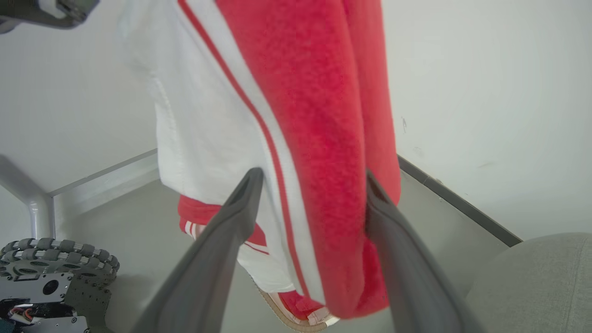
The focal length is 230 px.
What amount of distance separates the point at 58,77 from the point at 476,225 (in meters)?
1.162

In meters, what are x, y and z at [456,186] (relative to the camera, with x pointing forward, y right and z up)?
(0.728, 0.519, -0.067)

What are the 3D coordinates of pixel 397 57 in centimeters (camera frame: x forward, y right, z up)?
(70.1, 31.6, 33.4)

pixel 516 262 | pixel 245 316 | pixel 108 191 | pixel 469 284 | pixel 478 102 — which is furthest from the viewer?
pixel 108 191

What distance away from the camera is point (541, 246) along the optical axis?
1.197 feet

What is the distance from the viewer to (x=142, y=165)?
0.779 metres

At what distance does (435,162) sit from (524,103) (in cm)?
27.7

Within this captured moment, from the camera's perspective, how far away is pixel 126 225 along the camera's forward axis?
0.657 meters

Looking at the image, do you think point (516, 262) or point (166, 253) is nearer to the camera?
point (516, 262)

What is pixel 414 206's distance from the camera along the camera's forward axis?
0.752 meters

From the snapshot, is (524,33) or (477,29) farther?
(477,29)

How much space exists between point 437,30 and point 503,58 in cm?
17.1

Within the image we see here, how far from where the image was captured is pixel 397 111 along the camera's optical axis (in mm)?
771

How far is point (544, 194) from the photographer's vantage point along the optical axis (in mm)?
557

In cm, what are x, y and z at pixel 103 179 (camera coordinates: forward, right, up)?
(72.7, -61.9, -4.4)

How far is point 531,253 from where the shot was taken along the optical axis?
364 millimetres

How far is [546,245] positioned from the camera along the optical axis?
1.180ft

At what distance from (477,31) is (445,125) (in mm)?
251

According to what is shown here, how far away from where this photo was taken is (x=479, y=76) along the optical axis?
56.5cm

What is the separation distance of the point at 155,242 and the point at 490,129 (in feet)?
3.134

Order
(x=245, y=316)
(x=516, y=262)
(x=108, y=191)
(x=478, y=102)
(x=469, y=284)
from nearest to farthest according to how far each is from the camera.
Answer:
(x=516, y=262)
(x=469, y=284)
(x=245, y=316)
(x=478, y=102)
(x=108, y=191)

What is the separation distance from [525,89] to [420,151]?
12.38 inches

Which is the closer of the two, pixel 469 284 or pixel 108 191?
pixel 469 284
